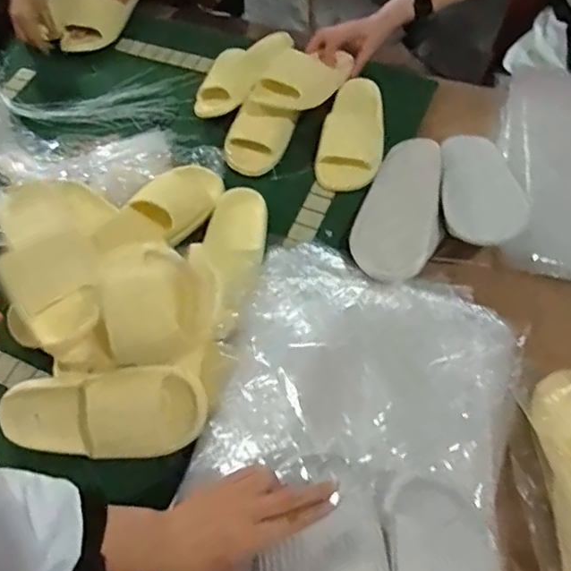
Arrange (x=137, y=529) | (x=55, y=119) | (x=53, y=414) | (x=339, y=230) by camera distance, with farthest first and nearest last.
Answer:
(x=55, y=119) > (x=339, y=230) > (x=53, y=414) > (x=137, y=529)

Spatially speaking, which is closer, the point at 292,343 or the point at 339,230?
the point at 292,343

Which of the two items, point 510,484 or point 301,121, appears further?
point 301,121

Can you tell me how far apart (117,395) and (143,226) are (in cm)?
25.2

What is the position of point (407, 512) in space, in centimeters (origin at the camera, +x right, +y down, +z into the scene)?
(11.1, 20.6, 54.2)

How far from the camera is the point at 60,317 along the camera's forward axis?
61.4cm

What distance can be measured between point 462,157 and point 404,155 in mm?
84

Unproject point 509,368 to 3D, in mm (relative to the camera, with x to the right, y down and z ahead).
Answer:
(261, 95, 691)

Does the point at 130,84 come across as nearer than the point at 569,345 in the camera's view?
No

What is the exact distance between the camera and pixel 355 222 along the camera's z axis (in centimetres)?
83.0

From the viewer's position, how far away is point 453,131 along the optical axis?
37.64 inches

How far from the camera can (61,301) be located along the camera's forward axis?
2.015 feet

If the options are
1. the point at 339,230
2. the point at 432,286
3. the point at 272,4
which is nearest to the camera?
the point at 432,286

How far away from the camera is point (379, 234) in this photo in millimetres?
793

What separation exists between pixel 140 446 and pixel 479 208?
0.533 meters

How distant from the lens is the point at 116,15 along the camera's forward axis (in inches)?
40.78

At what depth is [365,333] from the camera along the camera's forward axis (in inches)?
26.34

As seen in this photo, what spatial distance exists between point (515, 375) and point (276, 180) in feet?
1.439

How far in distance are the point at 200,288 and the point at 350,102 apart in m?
0.475

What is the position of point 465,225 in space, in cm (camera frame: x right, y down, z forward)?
(24.4, -8.3, 78.6)

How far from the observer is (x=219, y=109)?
3.004ft

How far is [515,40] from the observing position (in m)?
1.183

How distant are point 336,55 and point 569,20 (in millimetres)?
471
